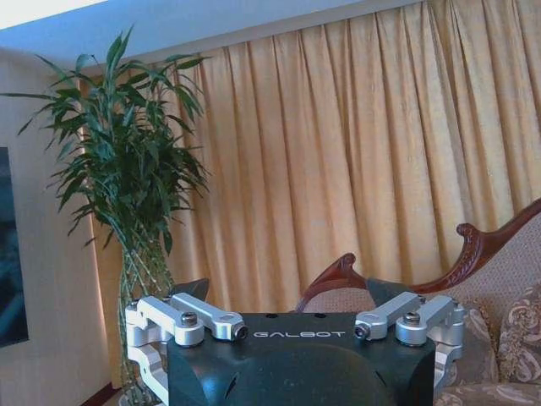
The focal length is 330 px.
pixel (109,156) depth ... 1.57 metres
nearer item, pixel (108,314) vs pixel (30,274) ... pixel (30,274)
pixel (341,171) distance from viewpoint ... 2.16 metres
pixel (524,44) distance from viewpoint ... 2.02 metres
